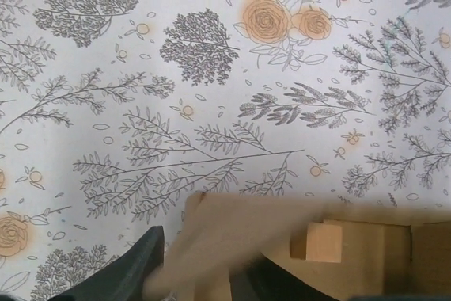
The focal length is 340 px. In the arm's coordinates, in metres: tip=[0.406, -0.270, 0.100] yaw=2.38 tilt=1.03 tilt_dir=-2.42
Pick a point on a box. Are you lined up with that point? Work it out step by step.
Box: pixel (358, 249)
Going straight down, the gripper lands at: (181, 239)
Gap right in the image ≈ 0.136 m
Gap up in the image ≈ -0.007 m
Image right, in the arm's axes = (cos(yaw), sin(yaw)) = (cos(2.38), sin(2.38)) = (-0.724, 0.690)
Image up, in the arm's axes = (-sin(yaw), cos(yaw)) = (-0.690, -0.724)
Move = gap right × image right + gap up × image up = 0.136 × (-0.724, 0.690) + (-0.007) × (-0.690, -0.724) = (-0.094, 0.099) m
Goal = tip + move = (0.406, -0.270) + (-0.094, 0.099) = (0.312, -0.171) m
Length of the move = √((-0.094)² + 0.099²) = 0.137 m
Lined up (within 0.02 m)? 0.137 ≥ 0.02, so no
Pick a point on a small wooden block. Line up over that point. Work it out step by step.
Small wooden block: pixel (325, 234)
Going straight down, the gripper lands at: (181, 239)
Gap right in the image ≈ 0.093 m
Gap up in the image ≈ 0.003 m
Image right, in the arm's axes = (cos(yaw), sin(yaw)) = (cos(2.38), sin(2.38)) = (-0.724, 0.690)
Image up, in the arm's axes = (-sin(yaw), cos(yaw)) = (-0.690, -0.724)
Move = gap right × image right + gap up × image up = 0.093 × (-0.724, 0.690) + 0.003 × (-0.690, -0.724) = (-0.069, 0.062) m
Goal = tip + move = (0.406, -0.270) + (-0.069, 0.062) = (0.337, -0.208) m
Length of the move = √((-0.069)² + 0.062²) = 0.093 m
Lined up to begin with (within 0.02 m)? 0.093 ≥ 0.02, so no
